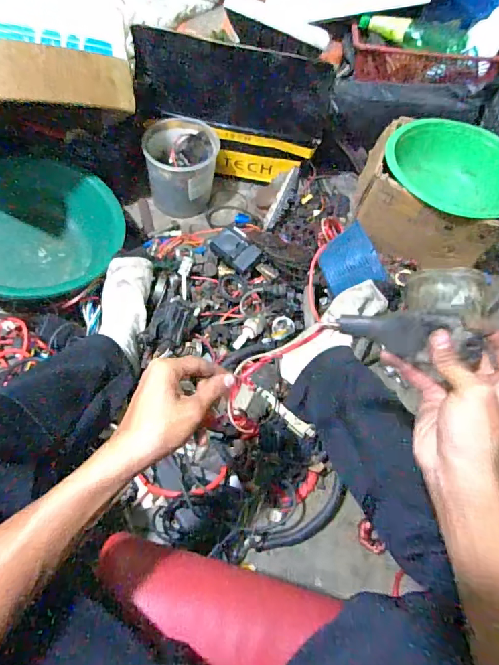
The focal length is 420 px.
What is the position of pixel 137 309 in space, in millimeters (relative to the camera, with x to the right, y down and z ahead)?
(-207, -46, 752)

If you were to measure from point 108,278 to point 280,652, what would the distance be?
22.94 inches

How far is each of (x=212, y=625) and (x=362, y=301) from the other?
512mm

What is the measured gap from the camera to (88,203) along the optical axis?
0.868 meters

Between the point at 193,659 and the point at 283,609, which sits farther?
the point at 283,609

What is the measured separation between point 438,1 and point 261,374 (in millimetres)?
847

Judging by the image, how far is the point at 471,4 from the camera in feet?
2.809

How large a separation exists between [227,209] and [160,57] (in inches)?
14.51

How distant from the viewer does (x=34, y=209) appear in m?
0.826

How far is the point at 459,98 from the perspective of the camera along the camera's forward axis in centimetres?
96.1

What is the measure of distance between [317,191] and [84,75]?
22.46 inches

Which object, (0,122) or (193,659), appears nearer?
(193,659)

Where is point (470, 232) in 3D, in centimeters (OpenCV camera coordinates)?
(42.7, -20.3, 86.7)

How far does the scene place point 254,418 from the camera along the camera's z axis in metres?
0.750

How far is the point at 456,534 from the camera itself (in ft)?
1.204

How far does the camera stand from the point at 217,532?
27.09 inches

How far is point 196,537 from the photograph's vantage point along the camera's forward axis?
68.2 cm

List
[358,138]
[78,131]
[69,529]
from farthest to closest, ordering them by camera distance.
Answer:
[358,138] > [78,131] > [69,529]

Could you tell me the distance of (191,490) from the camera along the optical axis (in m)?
0.698

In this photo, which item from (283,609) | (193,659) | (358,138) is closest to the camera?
(193,659)

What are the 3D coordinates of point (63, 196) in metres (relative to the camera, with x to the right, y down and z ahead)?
(-0.406, -0.297, 0.852)

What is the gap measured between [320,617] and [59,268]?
0.727m

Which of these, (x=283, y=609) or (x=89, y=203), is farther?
(x=89, y=203)
